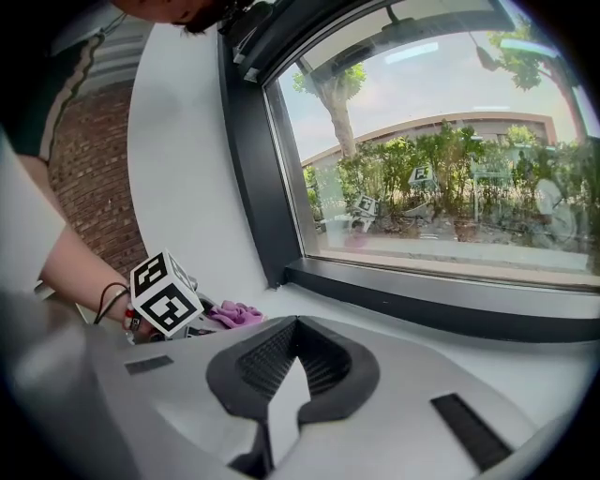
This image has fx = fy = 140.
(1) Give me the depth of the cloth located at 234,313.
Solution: About 24.0 centimeters.
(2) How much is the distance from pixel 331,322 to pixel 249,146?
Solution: About 39.1 centimeters.
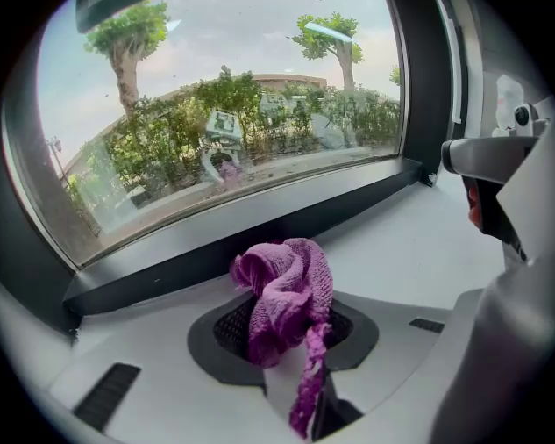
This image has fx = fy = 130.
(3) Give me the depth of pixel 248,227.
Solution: About 12.5 centimeters.
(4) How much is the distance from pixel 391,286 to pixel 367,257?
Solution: About 4.3 centimeters.
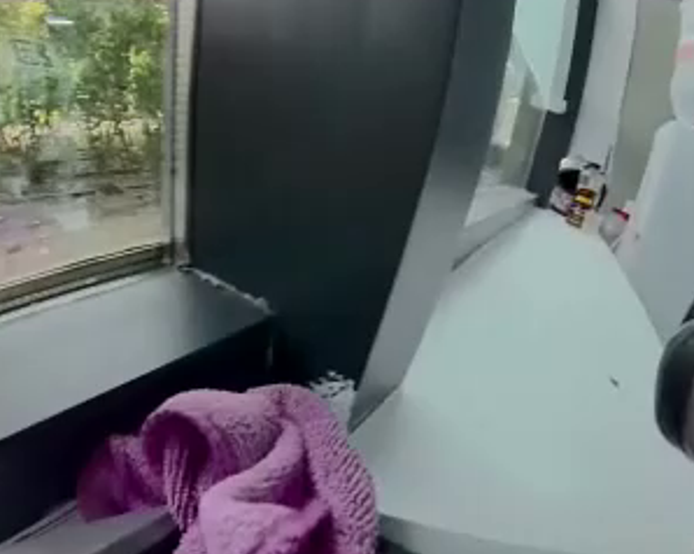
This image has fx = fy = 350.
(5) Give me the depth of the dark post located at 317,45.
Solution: About 11.0 centimeters.
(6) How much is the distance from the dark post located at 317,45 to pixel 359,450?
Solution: About 16.4 centimeters.
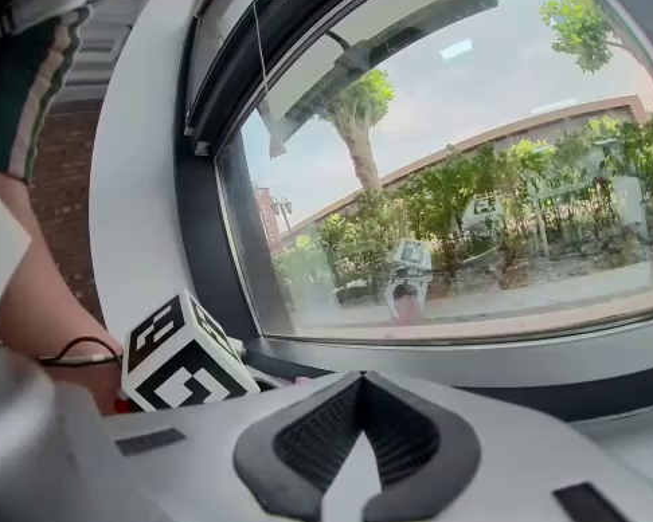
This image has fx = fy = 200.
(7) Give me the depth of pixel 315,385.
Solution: About 9.0 centimeters.
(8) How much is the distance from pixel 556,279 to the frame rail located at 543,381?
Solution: About 10.9 centimeters.
